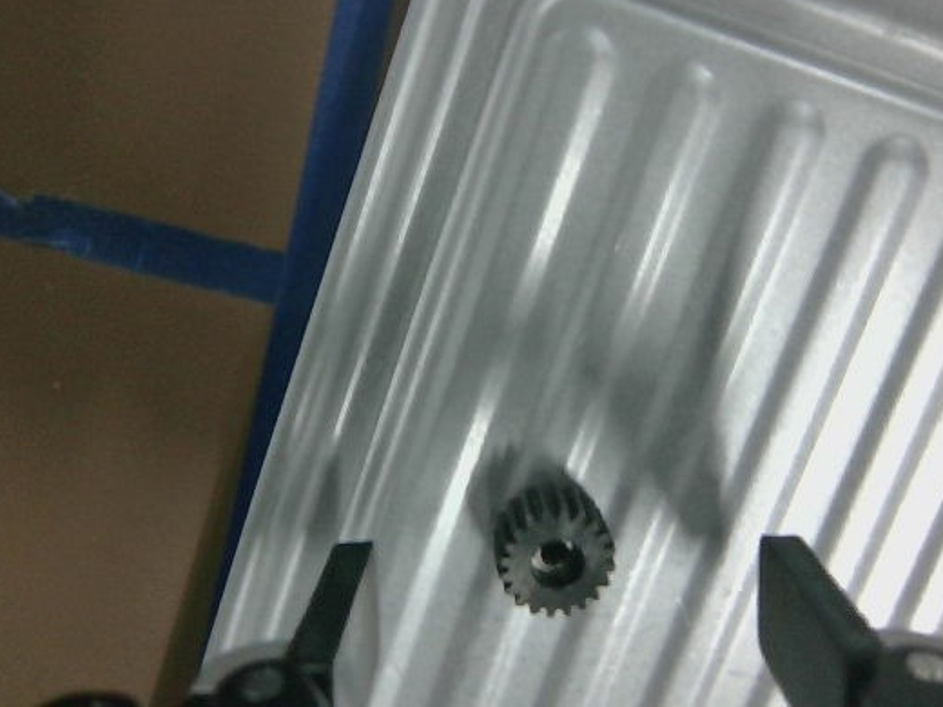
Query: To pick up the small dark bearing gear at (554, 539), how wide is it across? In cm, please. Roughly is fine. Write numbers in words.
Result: Two centimetres
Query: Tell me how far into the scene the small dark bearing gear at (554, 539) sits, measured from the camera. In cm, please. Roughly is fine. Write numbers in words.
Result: Fifteen centimetres
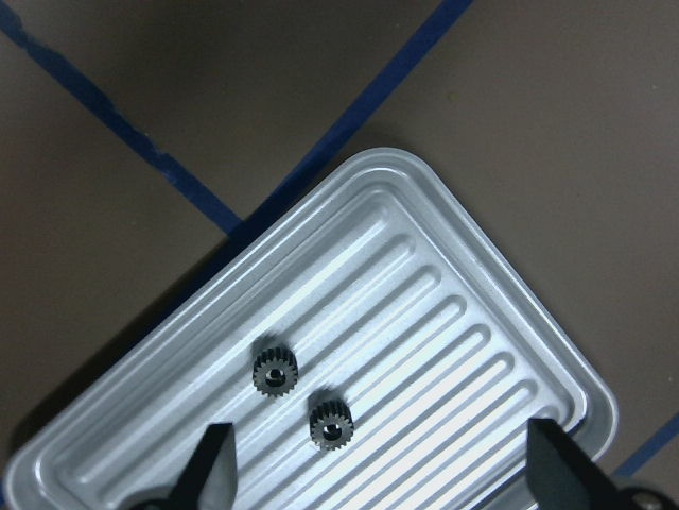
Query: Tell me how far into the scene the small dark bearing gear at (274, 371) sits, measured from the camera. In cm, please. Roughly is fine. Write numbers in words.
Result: Twenty-four centimetres
